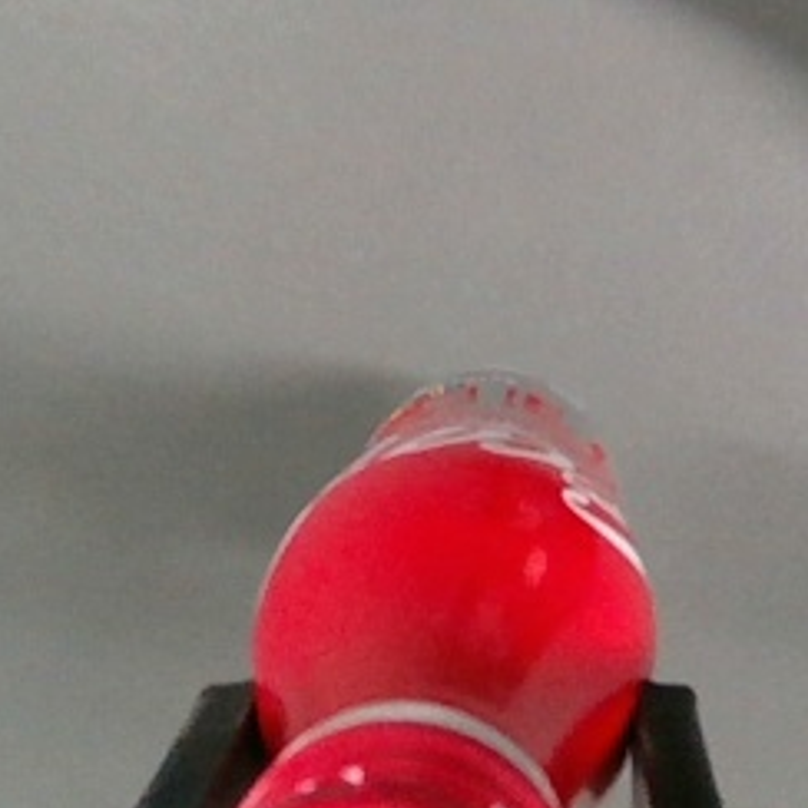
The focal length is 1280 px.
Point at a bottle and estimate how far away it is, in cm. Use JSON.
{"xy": [455, 634], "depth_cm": 13.8}
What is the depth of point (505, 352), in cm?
37.6
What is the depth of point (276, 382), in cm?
38.1
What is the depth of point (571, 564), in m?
0.153
